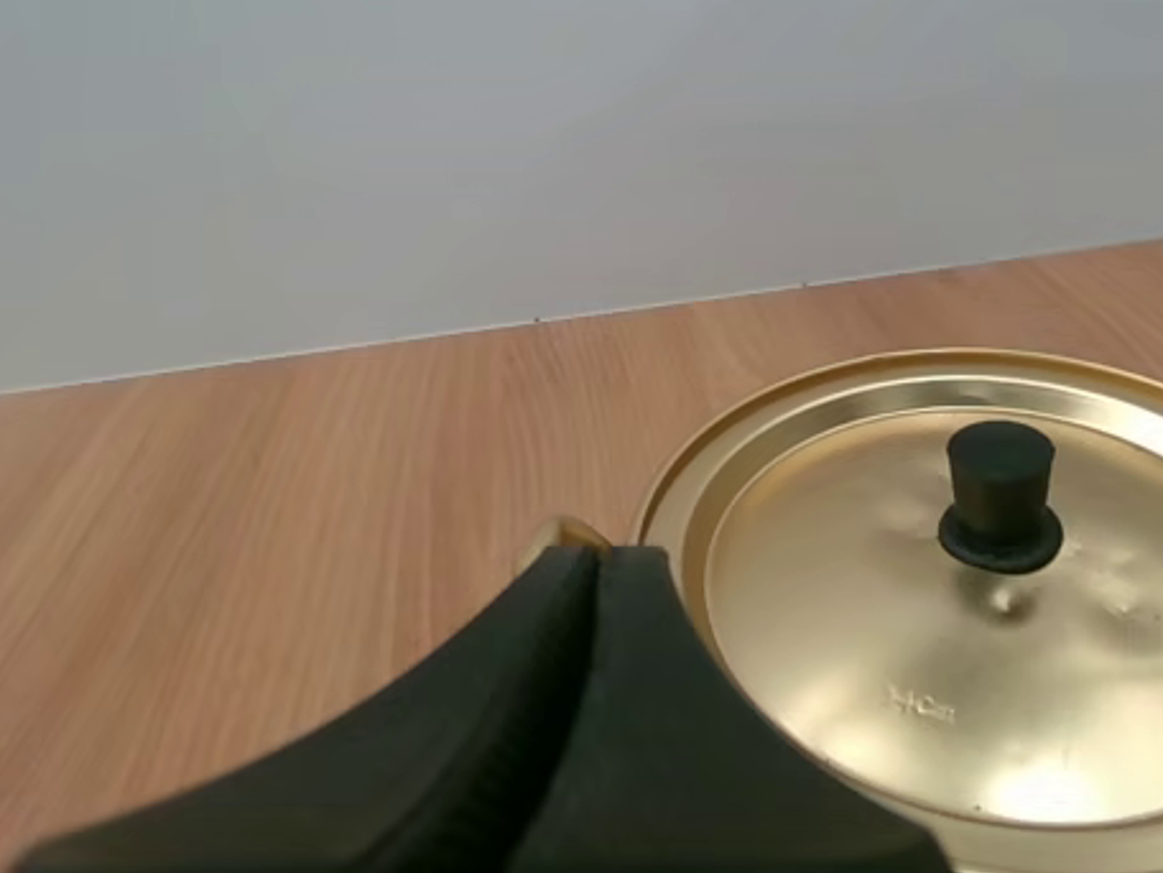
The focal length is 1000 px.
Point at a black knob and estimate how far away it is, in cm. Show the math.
Location: (995, 527)
Edge pixels: (1001, 422), (1001, 573)
Size in pixels = 573 − 422 = 151 px
Actual size ≈ 3.3 cm
Depth = focal length × actual size / size in pixels = 1000 × 3.3 / 151 = 21.9 cm
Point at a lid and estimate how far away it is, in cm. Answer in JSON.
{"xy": [1046, 598], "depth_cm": 20.7}
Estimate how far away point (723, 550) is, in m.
0.242
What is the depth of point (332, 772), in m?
0.067
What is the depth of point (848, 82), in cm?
46.4
